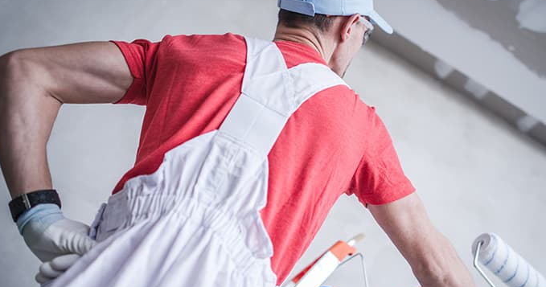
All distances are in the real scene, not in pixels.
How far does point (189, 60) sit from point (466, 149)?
1.68 meters

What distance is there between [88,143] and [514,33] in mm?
1777

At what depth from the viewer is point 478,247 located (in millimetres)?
1001

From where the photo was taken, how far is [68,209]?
157 centimetres

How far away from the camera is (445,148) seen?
2134 millimetres

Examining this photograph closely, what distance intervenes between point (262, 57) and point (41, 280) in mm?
520

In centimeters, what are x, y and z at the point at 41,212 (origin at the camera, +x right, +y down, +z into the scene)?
(-38, 11, 80)

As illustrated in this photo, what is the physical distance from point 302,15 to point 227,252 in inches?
22.8

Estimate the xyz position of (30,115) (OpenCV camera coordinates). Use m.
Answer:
(-0.43, -0.05, 0.86)

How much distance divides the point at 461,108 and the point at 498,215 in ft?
1.81

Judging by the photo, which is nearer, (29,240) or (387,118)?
(29,240)

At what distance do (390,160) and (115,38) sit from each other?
1351 mm

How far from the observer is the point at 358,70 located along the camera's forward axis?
2.18 m

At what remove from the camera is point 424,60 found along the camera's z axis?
2.29m

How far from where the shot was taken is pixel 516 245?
1979 mm

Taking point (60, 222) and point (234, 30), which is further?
point (234, 30)

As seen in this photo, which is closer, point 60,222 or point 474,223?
point 60,222

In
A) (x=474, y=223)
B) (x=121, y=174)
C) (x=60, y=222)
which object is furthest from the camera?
(x=474, y=223)

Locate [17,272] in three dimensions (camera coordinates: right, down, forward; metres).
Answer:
(-0.77, 0.39, 1.47)

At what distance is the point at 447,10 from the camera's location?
2072mm

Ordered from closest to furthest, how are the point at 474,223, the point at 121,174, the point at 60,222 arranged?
the point at 60,222 < the point at 121,174 < the point at 474,223

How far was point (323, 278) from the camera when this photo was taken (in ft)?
3.53

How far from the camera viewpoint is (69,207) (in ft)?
5.16
